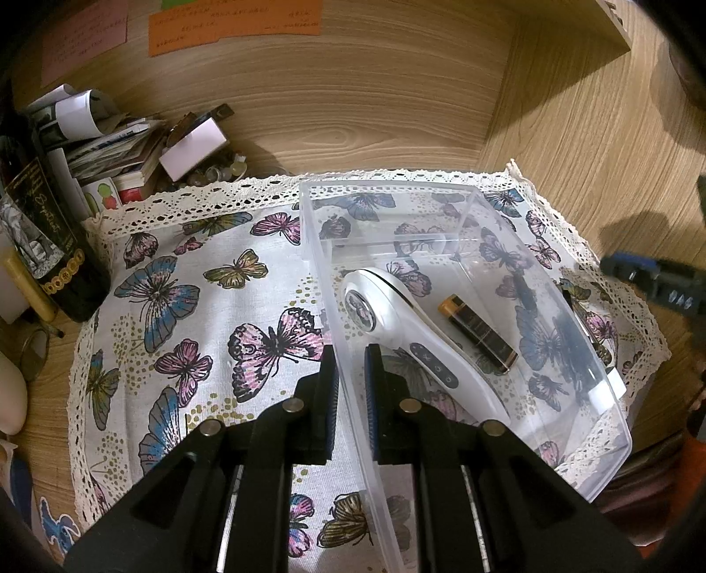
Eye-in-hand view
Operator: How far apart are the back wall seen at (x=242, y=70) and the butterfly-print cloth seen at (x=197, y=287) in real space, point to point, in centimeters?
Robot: Approximately 25 cm.
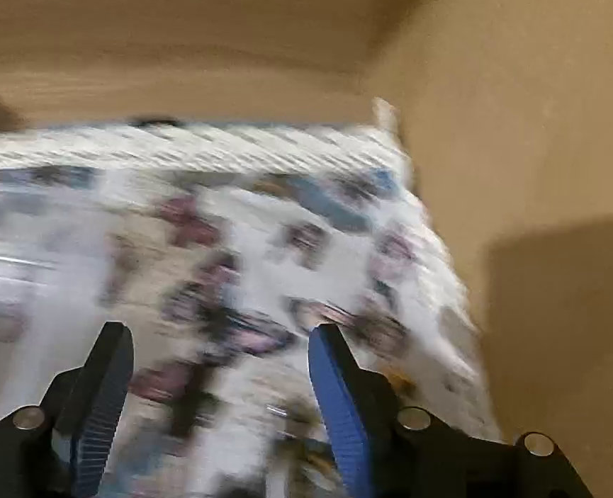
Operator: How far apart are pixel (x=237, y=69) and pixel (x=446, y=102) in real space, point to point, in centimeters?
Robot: Approximately 20 cm.
